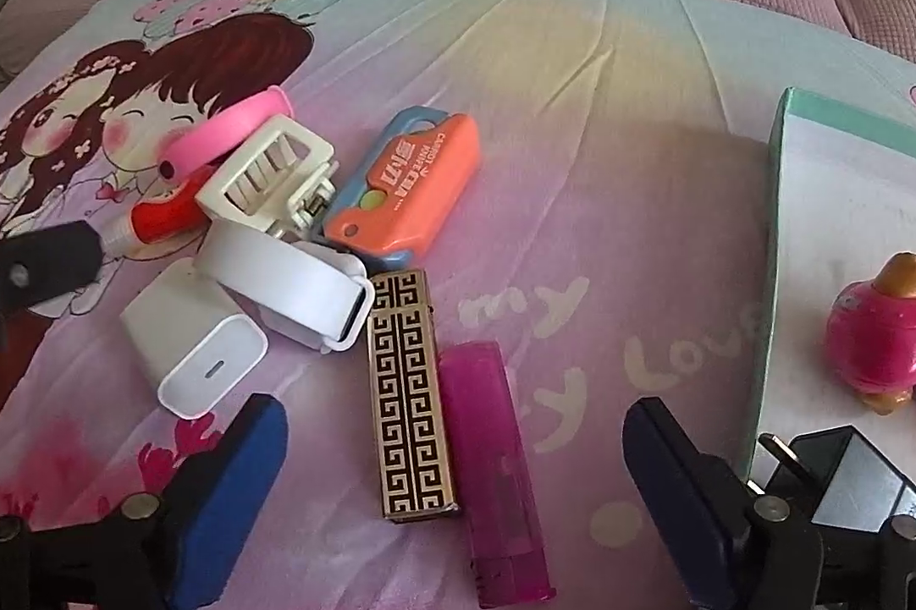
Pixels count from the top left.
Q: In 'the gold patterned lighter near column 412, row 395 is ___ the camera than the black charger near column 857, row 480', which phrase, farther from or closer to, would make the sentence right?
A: farther from
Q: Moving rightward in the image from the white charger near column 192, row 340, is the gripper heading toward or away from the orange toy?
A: toward
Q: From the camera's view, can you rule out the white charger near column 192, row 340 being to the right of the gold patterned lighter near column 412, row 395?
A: yes
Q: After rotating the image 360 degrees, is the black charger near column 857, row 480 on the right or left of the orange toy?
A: right
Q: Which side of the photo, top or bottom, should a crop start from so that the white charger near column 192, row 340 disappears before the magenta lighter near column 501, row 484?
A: top
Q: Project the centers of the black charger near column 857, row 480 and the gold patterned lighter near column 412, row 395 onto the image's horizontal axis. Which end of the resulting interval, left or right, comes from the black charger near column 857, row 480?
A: right
